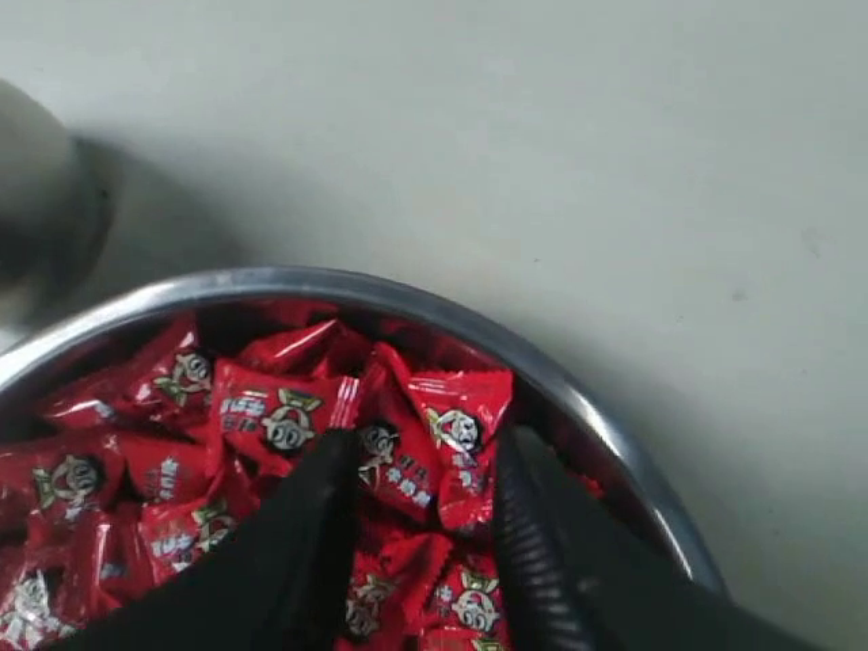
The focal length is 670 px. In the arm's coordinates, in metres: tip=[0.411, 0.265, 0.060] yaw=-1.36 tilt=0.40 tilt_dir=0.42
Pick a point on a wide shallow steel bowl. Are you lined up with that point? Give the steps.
Wide shallow steel bowl: pixel (421, 322)
Going straight down, the gripper lands at: (442, 427)
Gap right in the image ≈ -0.007 m
Gap up in the image ≈ 0.027 m
Image right, in the arm's axes = (cos(yaw), sin(yaw)) = (cos(-1.36), sin(-1.36)) = (0.209, -0.978)
Image up, in the arm's axes = (-sin(yaw), cos(yaw)) = (0.978, 0.209)
Move = gap right * image right + gap up * image up = -0.007 * (0.209, -0.978) + 0.027 * (0.978, 0.209) = (0.025, 0.012) m
Target = tip + move = (0.411, 0.265) + (0.025, 0.012) = (0.436, 0.277) m
Length of the move = sqrt(0.025^2 + 0.012^2) = 0.028 m
Lined up (within 0.02 m)? 0.028 >= 0.02, so no
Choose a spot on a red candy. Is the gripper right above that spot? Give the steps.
Red candy: pixel (269, 417)
Going straight down, the gripper lands at: (442, 427)
Gap right in the image ≈ -0.043 m
Gap up in the image ≈ 0.002 m
Image right, in the arm's axes = (cos(yaw), sin(yaw)) = (cos(-1.36), sin(-1.36)) = (0.209, -0.978)
Image up, in the arm's axes = (-sin(yaw), cos(yaw)) = (0.978, 0.209)
Move = gap right * image right + gap up * image up = -0.043 * (0.209, -0.978) + 0.002 * (0.978, 0.209) = (-0.007, 0.042) m
Target = tip + move = (0.411, 0.265) + (-0.007, 0.042) = (0.404, 0.307) m
Length of the move = sqrt((-0.007)^2 + 0.042^2) = 0.043 m
Lined up (within 0.02 m)? 0.043 >= 0.02, so no
